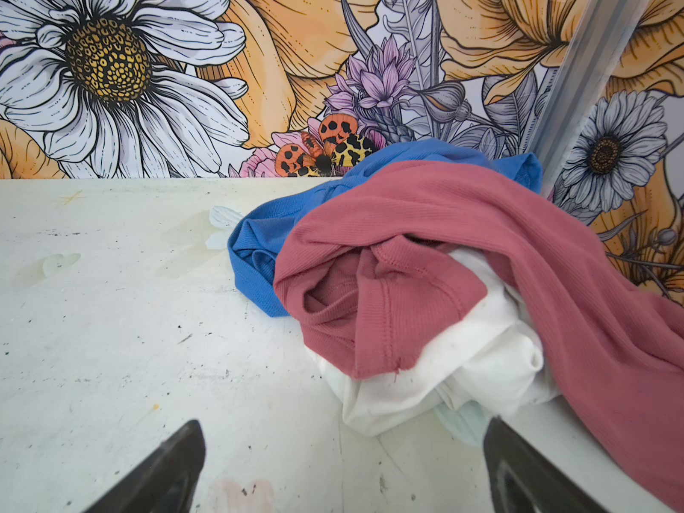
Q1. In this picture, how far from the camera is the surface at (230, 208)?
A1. 0.36 m

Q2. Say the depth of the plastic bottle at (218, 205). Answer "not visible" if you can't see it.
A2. not visible

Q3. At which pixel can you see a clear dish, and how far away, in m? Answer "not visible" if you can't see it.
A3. not visible

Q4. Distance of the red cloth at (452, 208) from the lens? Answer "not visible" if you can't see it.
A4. 0.16 m

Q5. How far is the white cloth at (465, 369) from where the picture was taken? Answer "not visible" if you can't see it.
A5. 0.14 m

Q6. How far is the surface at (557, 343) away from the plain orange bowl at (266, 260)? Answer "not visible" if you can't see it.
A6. not visible

